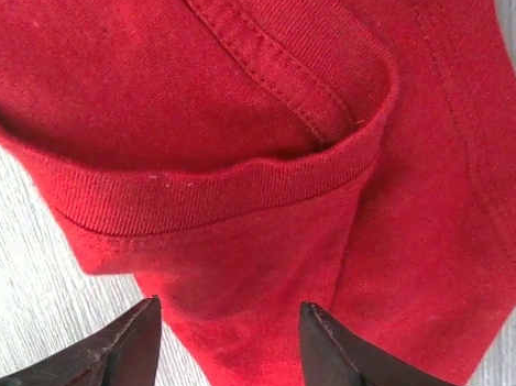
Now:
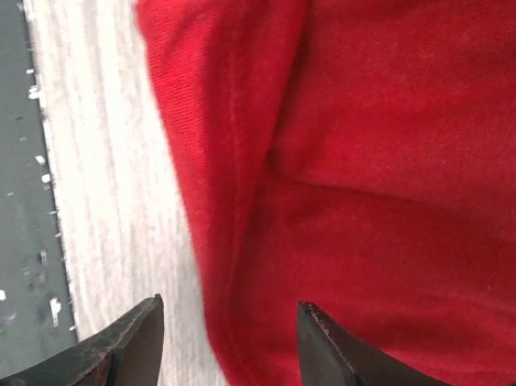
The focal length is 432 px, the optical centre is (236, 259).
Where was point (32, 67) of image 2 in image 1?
out of view
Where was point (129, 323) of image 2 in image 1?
on the gripper
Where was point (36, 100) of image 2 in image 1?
out of view
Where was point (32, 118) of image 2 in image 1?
out of view
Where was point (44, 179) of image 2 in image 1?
out of view
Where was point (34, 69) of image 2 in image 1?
out of view
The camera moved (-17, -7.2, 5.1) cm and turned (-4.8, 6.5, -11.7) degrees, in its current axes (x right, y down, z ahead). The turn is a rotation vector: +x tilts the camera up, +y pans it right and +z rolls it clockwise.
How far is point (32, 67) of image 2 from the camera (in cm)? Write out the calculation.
In image 1: out of view, so can't triangulate
Depth by eye ≈ 15.0 cm
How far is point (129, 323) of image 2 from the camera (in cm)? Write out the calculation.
In image 1: it moves with the camera, so can't triangulate
Depth by eye ≈ 11.8 cm
